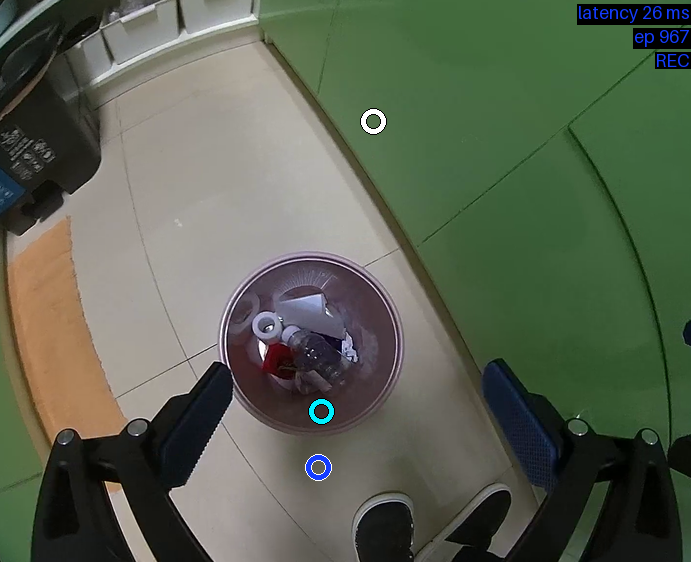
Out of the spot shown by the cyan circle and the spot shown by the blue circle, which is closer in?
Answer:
The spot shown by the cyan circle
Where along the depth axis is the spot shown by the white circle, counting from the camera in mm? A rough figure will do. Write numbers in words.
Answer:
Four hundred forty-seven millimetres
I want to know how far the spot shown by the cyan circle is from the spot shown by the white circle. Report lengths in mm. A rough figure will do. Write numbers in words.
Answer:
Four hundred forty-nine millimetres
